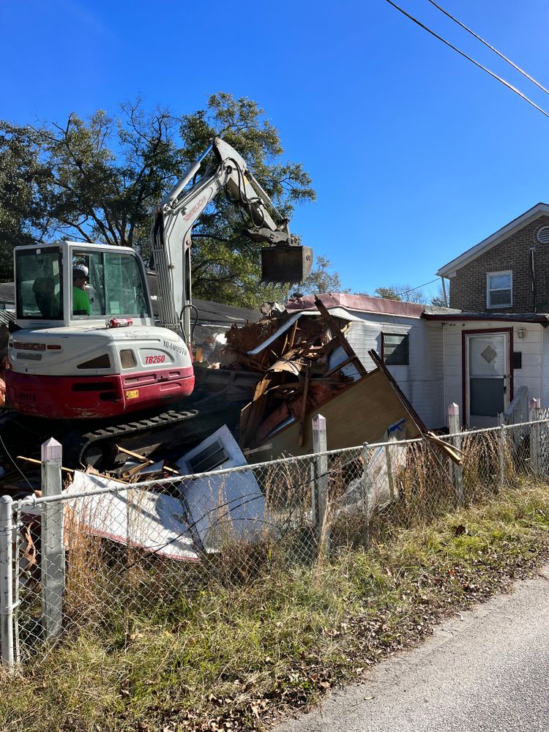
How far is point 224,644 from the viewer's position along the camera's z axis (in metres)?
3.61

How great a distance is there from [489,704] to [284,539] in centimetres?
200

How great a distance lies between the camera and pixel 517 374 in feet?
35.8

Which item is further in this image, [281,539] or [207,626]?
[281,539]

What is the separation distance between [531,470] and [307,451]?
3282 millimetres

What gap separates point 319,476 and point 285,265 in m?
5.54

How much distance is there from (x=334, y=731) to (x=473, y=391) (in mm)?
9751

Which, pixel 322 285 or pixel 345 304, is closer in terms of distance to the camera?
pixel 345 304

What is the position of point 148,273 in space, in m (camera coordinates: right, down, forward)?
(-3.62, -2.65, 15.66)

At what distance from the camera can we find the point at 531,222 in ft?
61.8

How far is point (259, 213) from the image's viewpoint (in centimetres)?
1003

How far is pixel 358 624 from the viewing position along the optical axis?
13.2 ft

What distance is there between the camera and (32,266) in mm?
6992

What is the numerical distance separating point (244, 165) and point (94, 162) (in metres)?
14.7

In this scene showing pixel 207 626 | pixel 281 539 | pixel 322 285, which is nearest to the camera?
pixel 207 626

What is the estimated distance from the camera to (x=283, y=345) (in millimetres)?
9422

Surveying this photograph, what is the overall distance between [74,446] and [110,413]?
615 mm

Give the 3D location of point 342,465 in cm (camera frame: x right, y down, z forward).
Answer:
(71, 105, 574)

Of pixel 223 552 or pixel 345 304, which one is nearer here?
pixel 223 552

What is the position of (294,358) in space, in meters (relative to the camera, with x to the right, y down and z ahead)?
(0.33, -0.13, 9.04)

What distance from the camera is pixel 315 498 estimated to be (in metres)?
5.04

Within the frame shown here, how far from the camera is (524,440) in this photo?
839cm

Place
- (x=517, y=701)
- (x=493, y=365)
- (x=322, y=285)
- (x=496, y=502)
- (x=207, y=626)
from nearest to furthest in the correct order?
(x=517, y=701) → (x=207, y=626) → (x=496, y=502) → (x=493, y=365) → (x=322, y=285)
